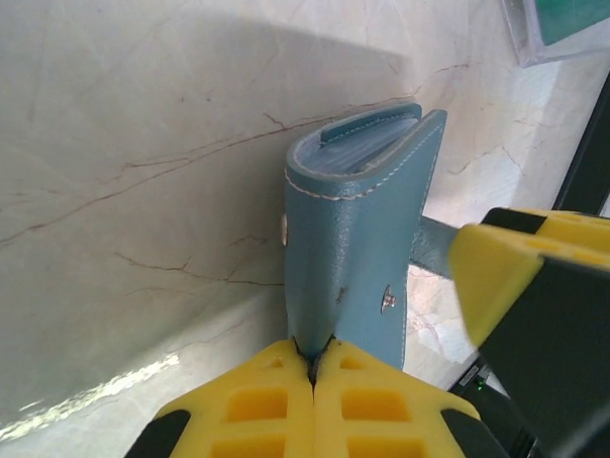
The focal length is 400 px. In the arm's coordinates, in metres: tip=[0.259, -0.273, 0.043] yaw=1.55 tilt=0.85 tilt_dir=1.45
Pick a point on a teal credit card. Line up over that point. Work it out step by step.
Teal credit card: pixel (575, 1)
Where the gripper would land: (241, 314)
Gap right in the image ≈ 0.158 m
Gap up in the image ≈ 0.071 m
Image right, in the arm's axes = (cos(yaw), sin(yaw)) = (cos(1.55), sin(1.55)) = (0.021, 1.000)
Image up, in the arm's axes = (-sin(yaw), cos(yaw)) = (-1.000, 0.021)
Move = gap right × image right + gap up × image up = 0.158 × (0.021, 1.000) + 0.071 × (-1.000, 0.021) = (-0.068, 0.159) m
Goal = tip + move = (0.259, -0.273) + (-0.068, 0.159) = (0.191, -0.114) m
Distance to move = √((-0.068)² + 0.159²) = 0.173 m
Lined up before moving (within 0.02 m)? 0.173 ≥ 0.02, so no
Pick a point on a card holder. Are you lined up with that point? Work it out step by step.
Card holder: pixel (363, 236)
Where the gripper would land: (241, 314)
Gap right in the image ≈ 0.014 m
Gap up in the image ≈ 0.030 m
Image right, in the arm's axes = (cos(yaw), sin(yaw)) = (cos(1.55), sin(1.55)) = (0.021, 1.000)
Image up, in the arm's axes = (-sin(yaw), cos(yaw)) = (-1.000, 0.021)
Move = gap right × image right + gap up × image up = 0.014 × (0.021, 1.000) + 0.030 × (-1.000, 0.021) = (-0.030, 0.015) m
Goal = tip + move = (0.259, -0.273) + (-0.030, 0.015) = (0.229, -0.258) m
Distance to move = √((-0.030)² + 0.015²) = 0.034 m
Lined up (within 0.02 m)? 0.034 ≥ 0.02, so no
